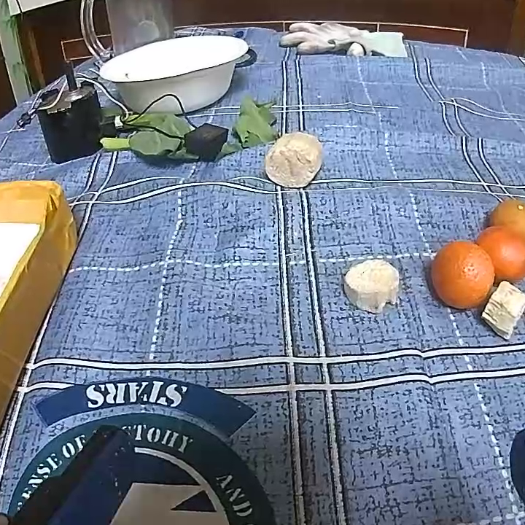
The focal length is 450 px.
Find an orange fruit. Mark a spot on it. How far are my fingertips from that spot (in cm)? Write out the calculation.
Where the fingertips would meet: pixel (323, 415), depth ≈ 13.1 cm
Orange fruit: pixel (464, 270), depth ≈ 21.9 cm
Ahead = object depth − fingertip depth = 21.9 − 13.1 = 8.8 cm
Right of the fingertips ≈ 7.1 cm
Down from the fingertips ≈ -4.9 cm
Straight-line distance = √(ahead² + right² + down²) = √(8.8² + 7.1² + (-4.9)²) = 12.3 cm
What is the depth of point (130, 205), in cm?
29.2
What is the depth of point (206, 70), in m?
0.354
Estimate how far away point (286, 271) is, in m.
0.251
